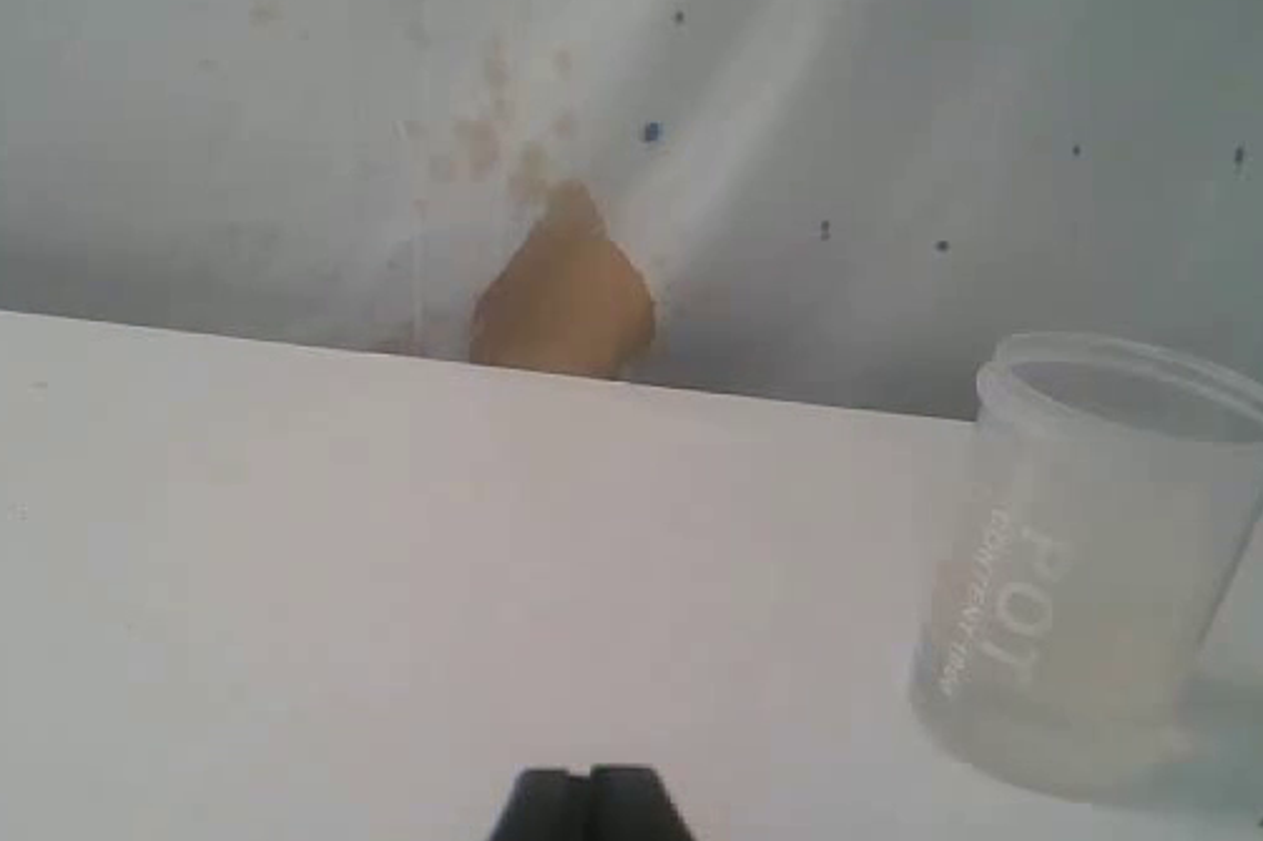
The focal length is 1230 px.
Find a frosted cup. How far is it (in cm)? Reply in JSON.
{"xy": [1126, 463], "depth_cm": 37.5}
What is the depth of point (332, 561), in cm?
52.0
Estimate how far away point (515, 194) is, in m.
0.750
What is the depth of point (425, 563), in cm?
52.7
